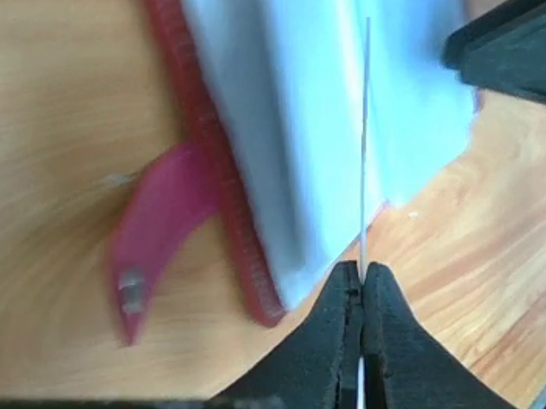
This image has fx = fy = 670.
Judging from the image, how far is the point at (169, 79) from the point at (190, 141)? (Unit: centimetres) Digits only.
1.6
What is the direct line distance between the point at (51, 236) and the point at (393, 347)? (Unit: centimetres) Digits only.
7.9
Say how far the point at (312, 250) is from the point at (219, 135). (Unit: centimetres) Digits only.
4.6
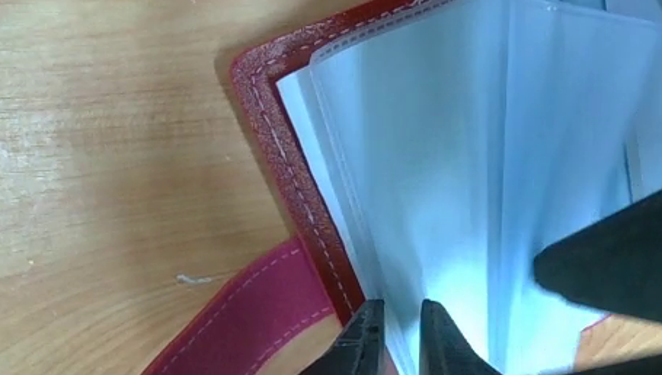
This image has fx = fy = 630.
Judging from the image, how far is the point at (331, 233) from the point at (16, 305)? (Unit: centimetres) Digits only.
6.4
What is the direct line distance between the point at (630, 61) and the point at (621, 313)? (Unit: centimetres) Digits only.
5.9
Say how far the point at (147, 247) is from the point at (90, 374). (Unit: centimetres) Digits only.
3.0
